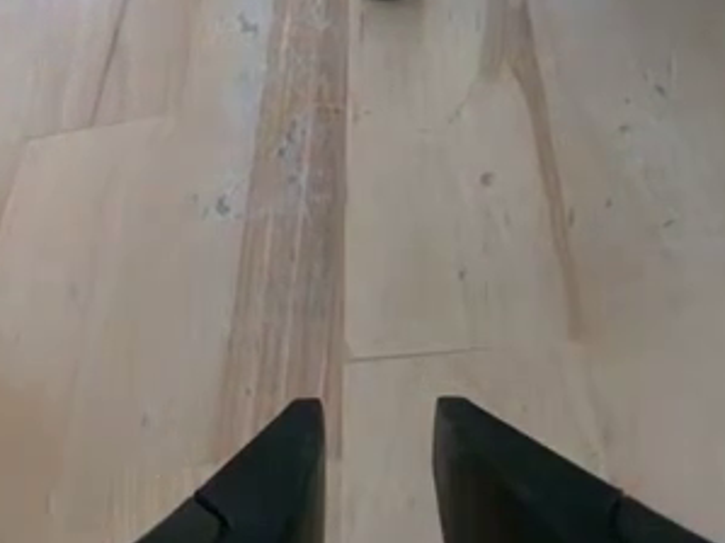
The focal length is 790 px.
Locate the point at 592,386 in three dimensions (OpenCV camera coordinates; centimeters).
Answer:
(4.2, 2.1, 14.8)

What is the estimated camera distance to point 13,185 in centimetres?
20.9

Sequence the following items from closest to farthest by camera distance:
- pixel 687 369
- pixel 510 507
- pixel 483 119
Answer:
1. pixel 510 507
2. pixel 687 369
3. pixel 483 119

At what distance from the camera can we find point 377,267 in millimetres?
171

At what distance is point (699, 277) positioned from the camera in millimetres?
156

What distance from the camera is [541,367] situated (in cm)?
15.2

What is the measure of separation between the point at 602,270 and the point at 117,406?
0.104 meters

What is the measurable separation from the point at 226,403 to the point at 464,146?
81 mm

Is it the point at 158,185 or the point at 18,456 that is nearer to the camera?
the point at 18,456

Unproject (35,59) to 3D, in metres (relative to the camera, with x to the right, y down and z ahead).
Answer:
(-0.103, -0.066, 0.240)

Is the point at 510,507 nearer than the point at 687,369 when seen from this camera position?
Yes

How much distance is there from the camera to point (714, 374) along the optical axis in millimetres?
145

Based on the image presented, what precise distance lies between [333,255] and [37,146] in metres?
0.100

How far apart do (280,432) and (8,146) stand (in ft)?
0.547

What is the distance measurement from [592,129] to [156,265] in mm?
105

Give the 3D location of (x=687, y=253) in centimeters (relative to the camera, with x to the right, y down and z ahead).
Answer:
(6.3, -0.3, 15.9)

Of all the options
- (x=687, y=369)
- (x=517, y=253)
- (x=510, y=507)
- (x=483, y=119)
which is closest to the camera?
(x=510, y=507)

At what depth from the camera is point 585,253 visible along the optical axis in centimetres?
16.4

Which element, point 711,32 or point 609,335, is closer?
point 609,335

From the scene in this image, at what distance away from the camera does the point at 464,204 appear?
0.177 metres

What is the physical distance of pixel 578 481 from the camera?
80 mm

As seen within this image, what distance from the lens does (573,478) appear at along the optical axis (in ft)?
0.262

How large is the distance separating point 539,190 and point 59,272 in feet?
0.377
